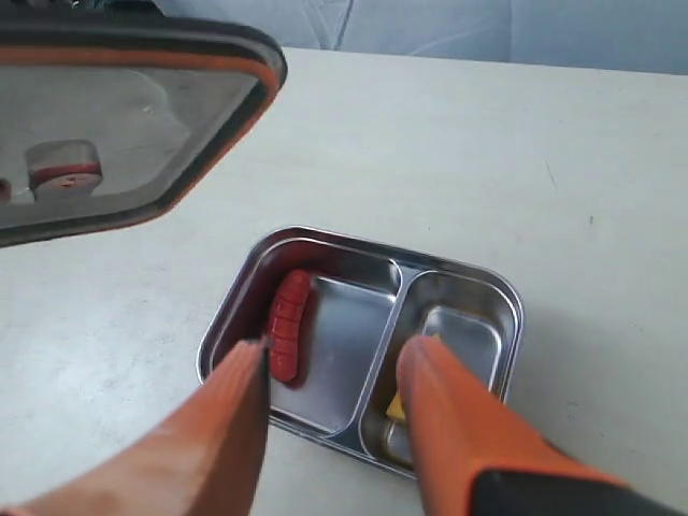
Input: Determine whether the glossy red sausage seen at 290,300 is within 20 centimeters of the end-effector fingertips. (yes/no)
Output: No.
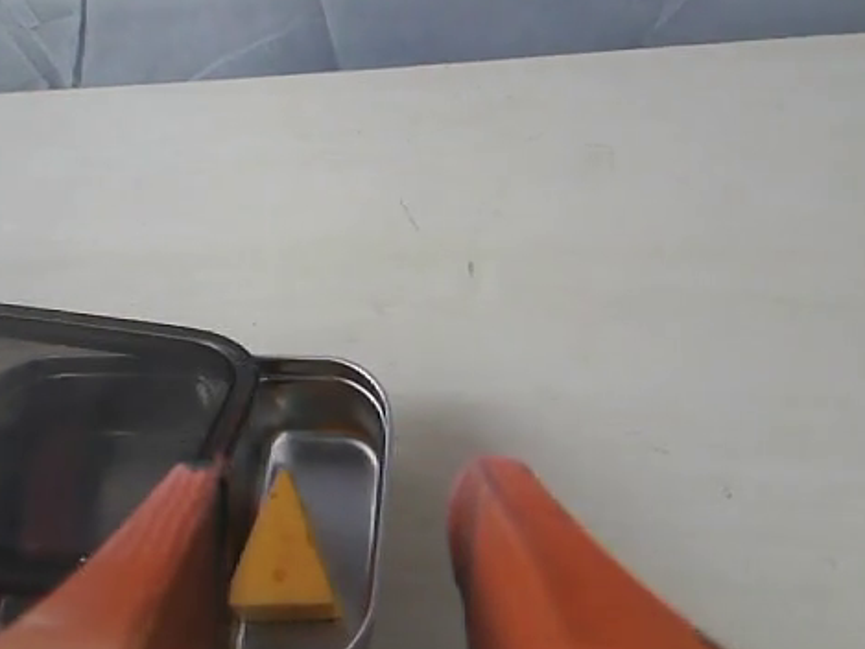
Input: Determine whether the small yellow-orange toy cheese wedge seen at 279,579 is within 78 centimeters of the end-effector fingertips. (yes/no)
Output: Yes.
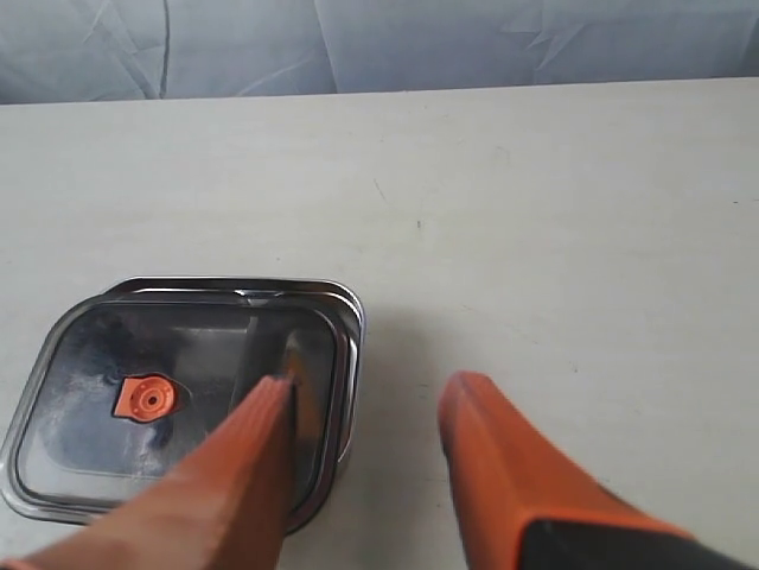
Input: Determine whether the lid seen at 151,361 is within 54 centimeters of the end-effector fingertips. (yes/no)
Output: Yes.
